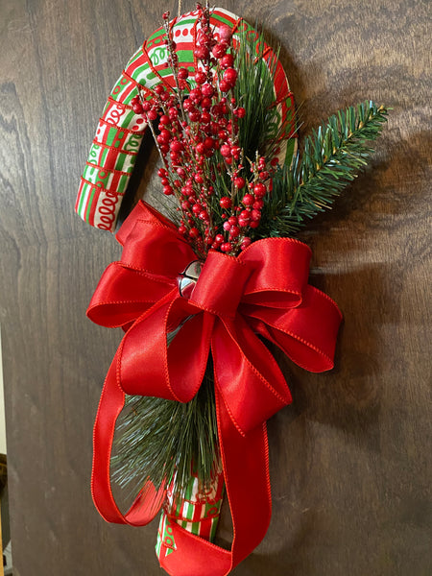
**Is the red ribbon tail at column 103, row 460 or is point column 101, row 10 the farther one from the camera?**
point column 101, row 10

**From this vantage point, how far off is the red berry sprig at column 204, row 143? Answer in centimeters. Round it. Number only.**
62

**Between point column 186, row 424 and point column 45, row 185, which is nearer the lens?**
point column 186, row 424

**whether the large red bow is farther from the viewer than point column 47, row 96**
nope

